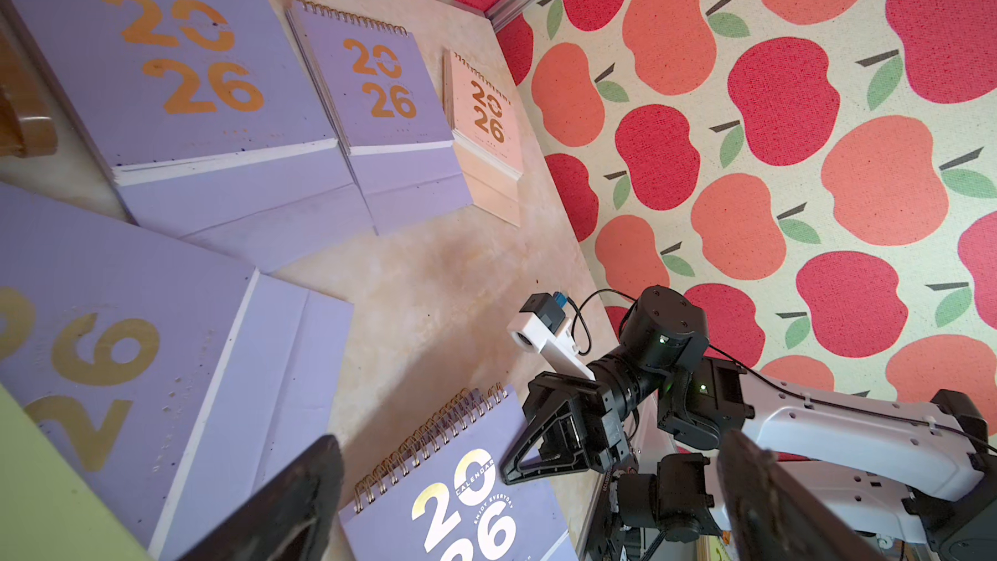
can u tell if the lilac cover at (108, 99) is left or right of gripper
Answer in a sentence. The answer is left.
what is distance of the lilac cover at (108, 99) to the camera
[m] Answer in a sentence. Its depth is about 0.212 m.
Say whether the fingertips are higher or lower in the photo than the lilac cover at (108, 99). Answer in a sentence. In the photo, the fingertips appear lower than the lilac cover at (108, 99).
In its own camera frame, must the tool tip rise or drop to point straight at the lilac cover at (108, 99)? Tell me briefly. Up, in the image.
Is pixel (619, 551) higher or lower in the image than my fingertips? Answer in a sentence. Pixel (619, 551) is lower in the image.
